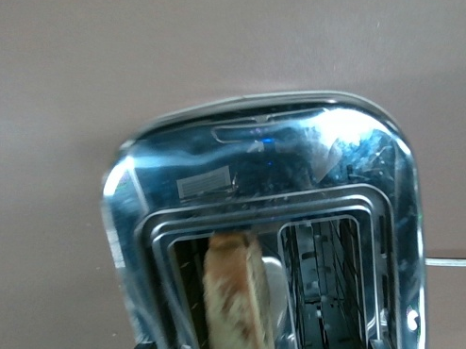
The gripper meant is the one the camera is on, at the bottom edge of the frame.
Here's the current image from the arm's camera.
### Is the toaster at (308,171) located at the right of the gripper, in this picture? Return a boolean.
True

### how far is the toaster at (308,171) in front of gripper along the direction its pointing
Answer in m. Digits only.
0.006

